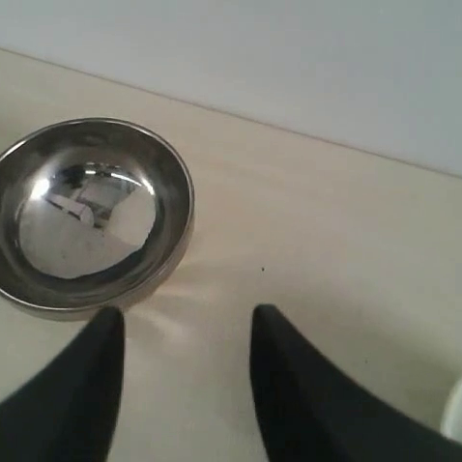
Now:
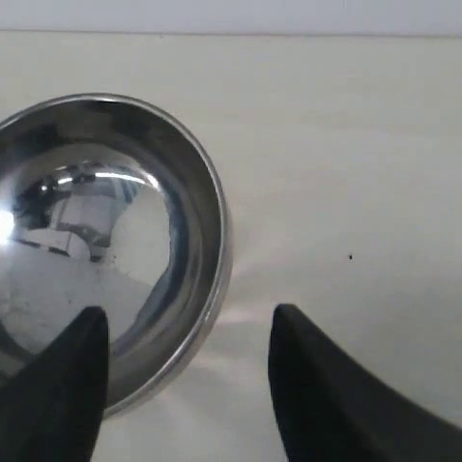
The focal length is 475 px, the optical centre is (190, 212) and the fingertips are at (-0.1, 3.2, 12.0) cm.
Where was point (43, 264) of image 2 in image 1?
[62, 220]
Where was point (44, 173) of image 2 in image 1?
[79, 163]
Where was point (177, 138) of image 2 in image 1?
[173, 163]
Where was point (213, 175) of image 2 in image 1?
[190, 188]
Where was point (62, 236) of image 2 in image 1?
[79, 206]
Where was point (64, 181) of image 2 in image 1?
[89, 172]
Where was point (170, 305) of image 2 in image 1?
[142, 263]
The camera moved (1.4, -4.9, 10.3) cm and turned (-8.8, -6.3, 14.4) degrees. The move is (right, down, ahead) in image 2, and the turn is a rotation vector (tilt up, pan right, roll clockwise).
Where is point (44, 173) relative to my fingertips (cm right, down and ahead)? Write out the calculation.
Match in image 1: (79, 163)
Lens distortion: small
With the camera's turn undone = (79, 163) rotated by (8.8, 6.3, -14.4) degrees = (113, 113)
Disparity in x = 113 − 44 = 69 px
Pixels from centre = 113 − 190 = -77 px
Depth = (focal length × move right − pixels from centre × move ahead) / disparity = (475 × 1.4 − (-77) × 10.3) / 69 = (665 − (-793.1)) / 69 = 1458.1 / 69 = 21.1 cm
Right of the camera = (x − centre x) × depth / focal length = (44 − 190) × 21.1 / 475 = -6.5 cm
Down from the camera = (y − centre y) × depth / focal length = (173 − 212) × 21.1 / 475 = -1.7 cm
From the fingertips = (right, down, depth) − fingertips = (-6.5, -1.7, 21.1) − (-0.1, 3.2, 12.0) = (-6.4, -4.9, 9.1) cm
Would closing now pinch that exact spot? no
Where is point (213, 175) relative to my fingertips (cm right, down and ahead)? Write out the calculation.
Match in image 1: (190, 188)
Lens distortion: small
With the camera's turn undone = (190, 188) rotated by (8.8, 6.3, -14.4) degrees = (227, 108)
Disparity in y = 108 − 175 = -67 px
Pixels from centre = 108 − 212 = -104 px
Depth = (focal length × move down − pixels from centre × move ahead) / disparity = (475 × (-4.9) − (-104) × 10.3) / (-67) = (-2327.5 − (-1071.2)) / (-67) = -1256.3 / (-67) = 18.8 cm
Right of the camera = (x − centre x) × depth / focal length = (213 − 190) × 18.8 / 475 = 0.9 cm
Down from the camera = (y − centre y) × depth / focal length = (175 − 212) × 18.8 / 475 = -1.5 cm
From the fingertips = (right, down, depth) − fingertips = (0.9, -1.5, 18.8) − (-0.1, 3.2, 12.0) = (1.0, -4.7, 6.8) cm
Would closing now pinch that exact spot? no
